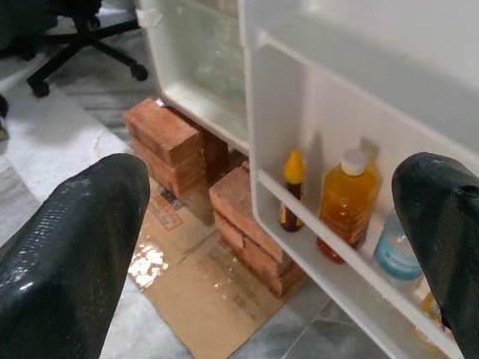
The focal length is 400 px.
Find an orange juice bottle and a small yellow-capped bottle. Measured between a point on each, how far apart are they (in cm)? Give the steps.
Orange juice bottle: pixel (345, 213), depth: about 49.7 cm
Small yellow-capped bottle: pixel (292, 192), depth: about 56.1 cm
Offset in the image plane: about 6.1 cm
Depth offset = 56.1 - 49.7 = 6.4 cm
Total distance = sqrt(offset in the image plane^2 + depth offset^2) = sqrt(6.1^2 + 6.4^2) = 8.8 cm
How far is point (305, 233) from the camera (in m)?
0.613
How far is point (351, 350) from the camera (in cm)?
77.8
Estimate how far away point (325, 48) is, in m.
0.385
